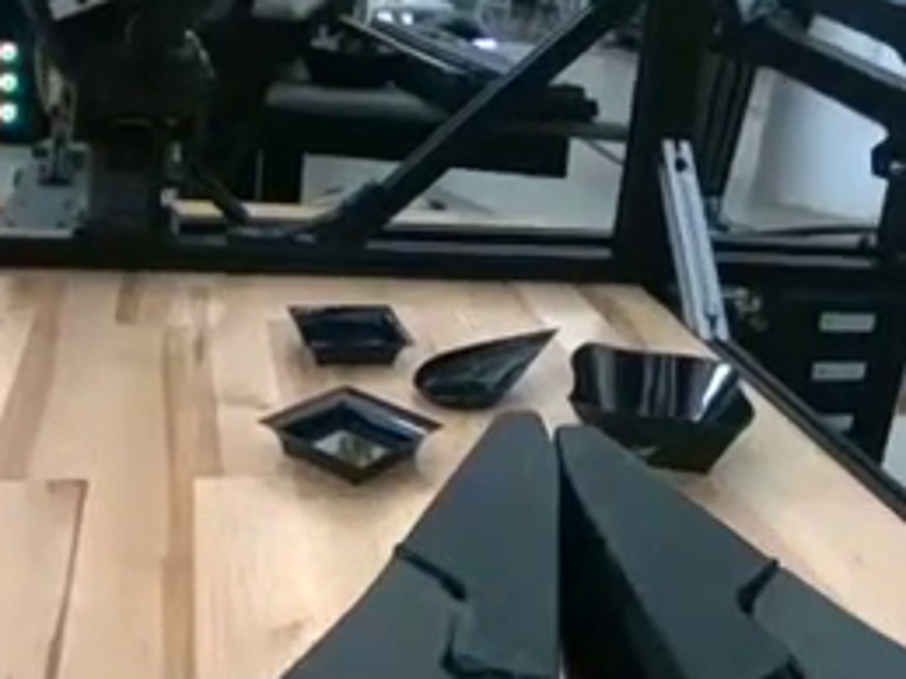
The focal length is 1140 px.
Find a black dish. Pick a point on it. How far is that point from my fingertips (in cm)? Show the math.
Where the fingertips would meet: at (566, 472), depth: about 11.0 cm
Black dish: at (666, 404), depth: about 57.5 cm
Forward = object depth - fingertip depth = 57.5 - 11.0 = 46.5 cm
Right of the fingertips: about 9.4 cm
Down from the fingertips: about 4.7 cm
Distance = sqrt(forward^2 + right^2 + down^2) = sqrt(46.5^2 + 9.4^2 + 4.7^2) = 47.7 cm
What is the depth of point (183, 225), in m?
0.77
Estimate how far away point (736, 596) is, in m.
0.07
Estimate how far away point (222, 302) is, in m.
0.71
